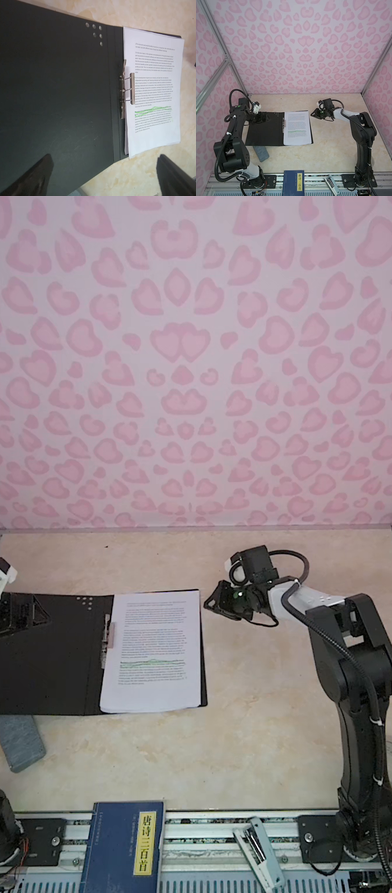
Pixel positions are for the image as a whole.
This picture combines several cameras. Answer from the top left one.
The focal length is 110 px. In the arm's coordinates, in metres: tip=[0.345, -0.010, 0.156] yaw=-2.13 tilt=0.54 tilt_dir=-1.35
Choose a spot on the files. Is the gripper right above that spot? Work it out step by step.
Files: at (153, 118)
Going straight down, the gripper lands at: (75, 117)
Gap right in the picture ≈ 0.224 m
Gap up in the picture ≈ -0.028 m
Picture right, in the arm's axes = (cos(yaw), sin(yaw)) = (cos(-2.13), sin(-2.13)) = (-0.531, -0.848)
Picture up, in the arm's axes = (-sin(yaw), cos(yaw)) = (0.848, -0.531)
Move = gap right × picture right + gap up × picture up = 0.224 × (-0.531, -0.848) + (-0.028) × (0.848, -0.531) = (-0.143, -0.175) m
Target = tip + move = (0.345, -0.010) + (-0.143, -0.175) = (0.202, -0.185) m
Distance to move = √((-0.143)² + (-0.175)²) = 0.226 m
Lined up (within 0.02 m)? 0.226 ≥ 0.02, so no
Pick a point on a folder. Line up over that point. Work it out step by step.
Folder: at (36, 85)
Going straight down, the gripper lands at: (75, 117)
Gap right in the picture ≈ -0.065 m
Gap up in the picture ≈ 0.062 m
Picture right, in the arm's axes = (cos(yaw), sin(yaw)) = (cos(-2.13), sin(-2.13)) = (-0.531, -0.848)
Picture up, in the arm's axes = (-sin(yaw), cos(yaw)) = (0.848, -0.531)
Move = gap right × picture right + gap up × picture up = -0.065 × (-0.531, -0.848) + 0.062 × (0.848, -0.531) = (0.087, 0.022) m
Target = tip + move = (0.345, -0.010) + (0.087, 0.022) = (0.432, 0.012) m
Distance to move = √(0.087² + 0.022²) = 0.090 m
Already lined up (within 0.02 m)? 0.090 ≥ 0.02, so no
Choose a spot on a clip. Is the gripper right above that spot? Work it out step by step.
Clip: at (128, 91)
Going straight down, the gripper lands at: (75, 117)
Gap right in the picture ≈ 0.132 m
Gap up in the picture ≈ 0.048 m
Picture right, in the arm's axes = (cos(yaw), sin(yaw)) = (cos(-2.13), sin(-2.13)) = (-0.531, -0.848)
Picture up, in the arm's axes = (-sin(yaw), cos(yaw)) = (0.848, -0.531)
Move = gap right × picture right + gap up × picture up = 0.132 × (-0.531, -0.848) + 0.048 × (0.848, -0.531) = (-0.029, -0.137) m
Target = tip + move = (0.345, -0.010) + (-0.029, -0.137) = (0.316, -0.147) m
Distance to move = √((-0.029)² + (-0.137)²) = 0.140 m
Lined up (within 0.02 m)? 0.140 ≥ 0.02, so no
